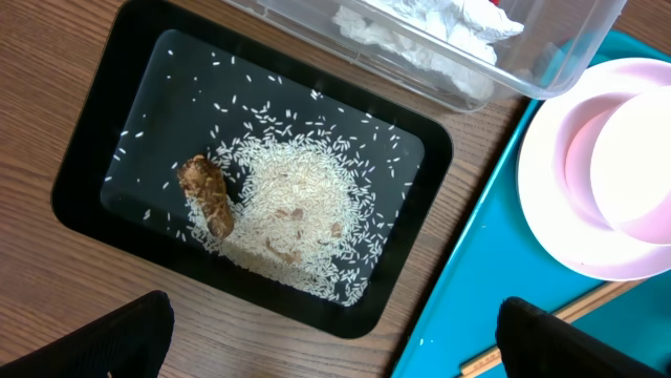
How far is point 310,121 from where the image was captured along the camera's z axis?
290mm

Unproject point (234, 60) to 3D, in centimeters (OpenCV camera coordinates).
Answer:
(-8.5, -10.8, 28.4)

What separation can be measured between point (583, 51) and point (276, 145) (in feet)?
0.720

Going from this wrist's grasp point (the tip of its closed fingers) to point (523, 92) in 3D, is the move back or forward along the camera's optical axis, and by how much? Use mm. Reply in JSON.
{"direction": "forward", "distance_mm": 99}

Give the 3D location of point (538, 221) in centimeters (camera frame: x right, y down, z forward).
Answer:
(17.5, 2.7, 29.3)

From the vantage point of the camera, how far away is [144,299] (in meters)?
0.085

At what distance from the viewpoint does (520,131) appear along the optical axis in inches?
11.34

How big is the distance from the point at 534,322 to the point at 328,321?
0.759 ft

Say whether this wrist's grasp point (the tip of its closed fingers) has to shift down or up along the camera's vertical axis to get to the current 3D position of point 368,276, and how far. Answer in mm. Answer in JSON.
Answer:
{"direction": "down", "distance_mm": 44}

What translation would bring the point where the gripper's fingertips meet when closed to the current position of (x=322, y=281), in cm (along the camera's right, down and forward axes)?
(-1.2, 4.8, 20.8)

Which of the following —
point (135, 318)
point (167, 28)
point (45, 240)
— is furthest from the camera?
point (45, 240)

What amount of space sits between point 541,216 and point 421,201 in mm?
108

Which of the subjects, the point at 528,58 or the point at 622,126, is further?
the point at 622,126

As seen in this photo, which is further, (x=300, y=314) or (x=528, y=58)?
(x=300, y=314)

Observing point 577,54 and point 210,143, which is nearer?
point 577,54

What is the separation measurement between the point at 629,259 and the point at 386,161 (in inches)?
9.15

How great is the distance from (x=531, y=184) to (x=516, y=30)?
0.124m

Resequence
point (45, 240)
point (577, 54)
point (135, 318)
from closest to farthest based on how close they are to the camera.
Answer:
point (135, 318) < point (577, 54) < point (45, 240)

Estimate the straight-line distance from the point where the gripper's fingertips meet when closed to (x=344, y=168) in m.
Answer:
0.206

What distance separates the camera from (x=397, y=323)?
31.4 centimetres

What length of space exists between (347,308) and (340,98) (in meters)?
0.185

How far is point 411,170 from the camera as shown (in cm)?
29.8

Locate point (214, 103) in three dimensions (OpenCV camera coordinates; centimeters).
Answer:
(-10.3, -7.3, 28.7)

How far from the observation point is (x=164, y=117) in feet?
0.941

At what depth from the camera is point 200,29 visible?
271mm

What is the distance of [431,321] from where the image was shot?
31.2 centimetres

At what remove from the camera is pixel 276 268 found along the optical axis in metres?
0.300
